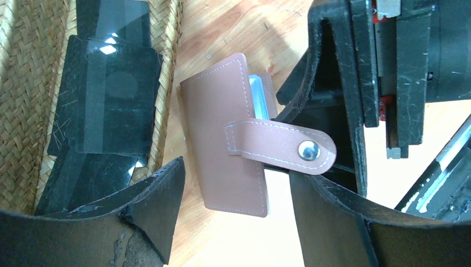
Input: right shift needed to reach the woven basket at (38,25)?
Options: Yes | No
Output: No
Input: Measure how far the brown wallet is from the gripper's fingertips. Measure in cm.
Output: 1.3cm
Input: how far away is the woven basket from the camera in this shot
Options: 15.2cm | 33.2cm
Output: 15.2cm
